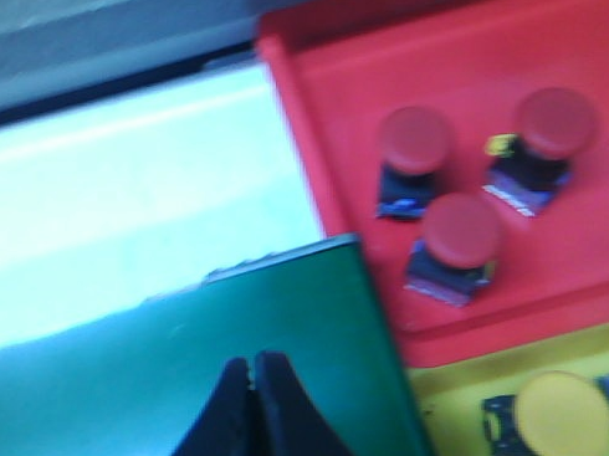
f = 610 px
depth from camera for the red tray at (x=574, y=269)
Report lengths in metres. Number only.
0.351
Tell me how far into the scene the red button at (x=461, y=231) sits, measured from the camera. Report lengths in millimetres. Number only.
286
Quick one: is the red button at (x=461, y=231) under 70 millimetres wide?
yes
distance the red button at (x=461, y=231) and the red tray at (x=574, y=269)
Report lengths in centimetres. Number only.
10.9
